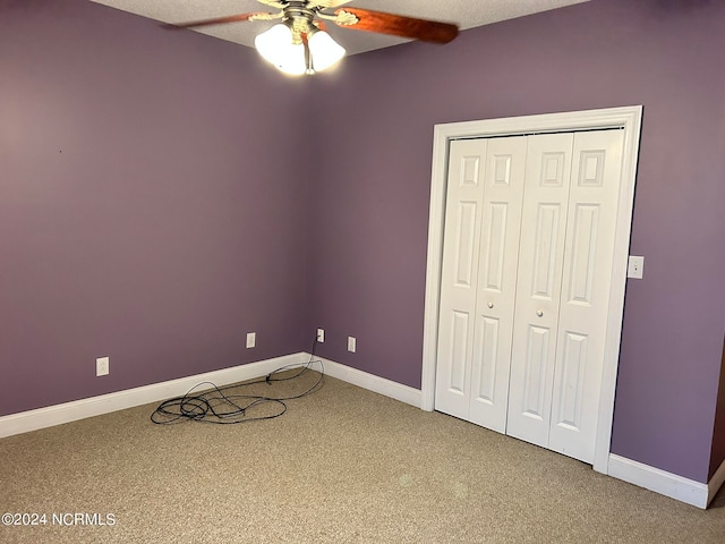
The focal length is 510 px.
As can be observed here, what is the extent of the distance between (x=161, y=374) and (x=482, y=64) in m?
3.08

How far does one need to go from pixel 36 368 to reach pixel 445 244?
8.99 feet

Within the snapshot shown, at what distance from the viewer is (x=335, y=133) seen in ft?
13.8

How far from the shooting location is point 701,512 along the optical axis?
256 cm

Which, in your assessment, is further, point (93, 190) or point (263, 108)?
point (263, 108)

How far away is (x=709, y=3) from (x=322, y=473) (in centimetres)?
304

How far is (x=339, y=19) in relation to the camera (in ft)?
6.55

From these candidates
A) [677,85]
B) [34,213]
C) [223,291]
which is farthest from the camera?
[223,291]

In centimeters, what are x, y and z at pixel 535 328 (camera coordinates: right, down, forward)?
(107, 35, 319)

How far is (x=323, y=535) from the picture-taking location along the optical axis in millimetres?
2289

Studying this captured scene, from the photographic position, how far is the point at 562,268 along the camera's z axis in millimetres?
3039

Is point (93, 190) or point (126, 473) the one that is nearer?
point (126, 473)

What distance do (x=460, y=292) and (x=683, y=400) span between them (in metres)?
1.43

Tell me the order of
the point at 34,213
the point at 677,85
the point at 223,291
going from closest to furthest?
the point at 677,85 → the point at 34,213 → the point at 223,291

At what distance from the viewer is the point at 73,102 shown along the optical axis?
3156 millimetres

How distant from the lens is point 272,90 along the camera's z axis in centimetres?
414

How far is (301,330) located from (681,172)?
313cm

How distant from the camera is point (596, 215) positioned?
2.88 meters

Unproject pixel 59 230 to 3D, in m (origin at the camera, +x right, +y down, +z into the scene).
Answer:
(-1.87, -0.25, 3.17)

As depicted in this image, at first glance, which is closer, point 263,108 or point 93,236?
point 93,236

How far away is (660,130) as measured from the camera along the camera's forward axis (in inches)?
103

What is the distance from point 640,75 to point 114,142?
3.13 meters

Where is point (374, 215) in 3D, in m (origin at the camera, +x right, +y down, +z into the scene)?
(0.09, -0.44, 4.01)
